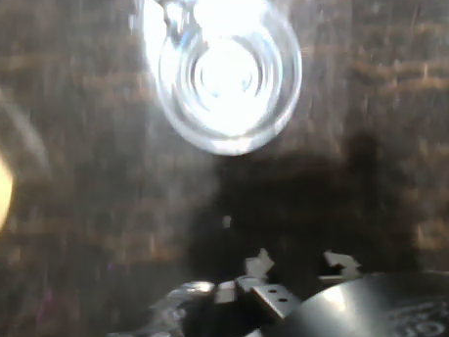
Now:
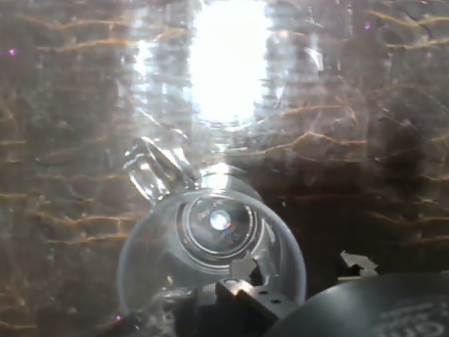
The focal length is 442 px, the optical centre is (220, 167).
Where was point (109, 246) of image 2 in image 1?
[133, 108]
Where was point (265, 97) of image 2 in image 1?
out of view
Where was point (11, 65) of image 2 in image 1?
out of view
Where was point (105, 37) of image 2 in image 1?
out of view
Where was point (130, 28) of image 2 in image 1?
out of view
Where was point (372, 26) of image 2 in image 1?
out of view
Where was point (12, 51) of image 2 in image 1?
out of view
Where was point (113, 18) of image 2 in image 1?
out of view
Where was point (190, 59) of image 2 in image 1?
out of view
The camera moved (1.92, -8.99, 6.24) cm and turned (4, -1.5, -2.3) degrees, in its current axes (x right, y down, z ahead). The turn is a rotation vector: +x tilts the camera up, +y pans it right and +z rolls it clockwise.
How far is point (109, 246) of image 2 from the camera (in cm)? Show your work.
Match in image 1: (133, 108)
Lens distortion: small
Corrected for the turn = (133, 108) rotated by (-4, 1.5, 2.3) degrees = (147, 136)
Parallax in y = 136 - 246 = -110 px
Pixels from centre = 136 - 167 = -31 px
Depth = (focal length * move down - pixels from centre * move ahead) / parallax = (442 * (-8.99) - (-31) * 6.24) / (-110) = (-3973.58 - (-193.44)) / (-110) = -3780.14 / (-110) = 34.4 cm
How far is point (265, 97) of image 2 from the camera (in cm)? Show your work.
Match in image 1: out of view, so can't triangulate
Depth by eye ≈ 33.0 cm
